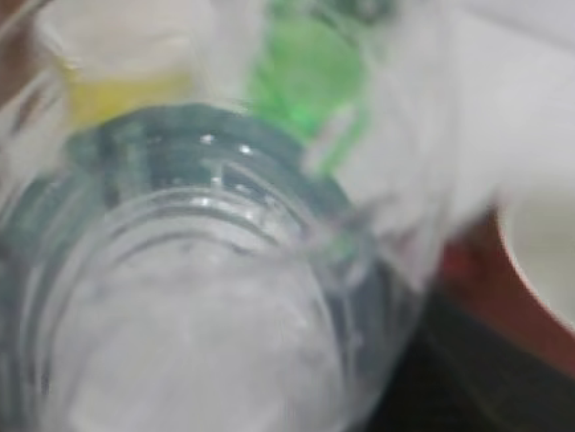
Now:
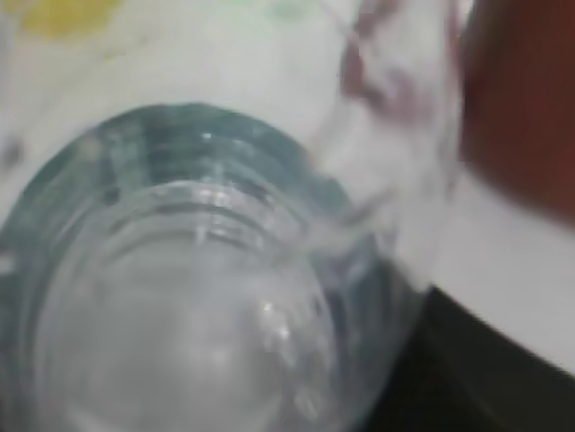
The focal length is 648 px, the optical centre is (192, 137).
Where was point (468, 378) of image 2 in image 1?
on the gripper
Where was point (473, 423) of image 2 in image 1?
on the gripper
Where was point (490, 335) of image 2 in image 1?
on the gripper
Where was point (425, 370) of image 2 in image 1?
on the gripper
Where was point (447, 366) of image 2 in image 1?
on the gripper
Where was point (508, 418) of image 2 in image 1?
on the gripper
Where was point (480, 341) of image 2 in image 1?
on the gripper
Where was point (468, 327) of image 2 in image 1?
on the gripper
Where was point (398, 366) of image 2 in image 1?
on the gripper
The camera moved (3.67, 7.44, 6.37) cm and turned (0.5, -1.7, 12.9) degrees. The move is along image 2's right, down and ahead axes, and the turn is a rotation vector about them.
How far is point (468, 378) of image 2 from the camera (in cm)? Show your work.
In image 1: it moves with the camera, so can't triangulate
Depth by eye: about 7.1 cm
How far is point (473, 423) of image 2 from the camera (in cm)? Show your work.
In image 1: it moves with the camera, so can't triangulate
Depth by eye: about 6.5 cm
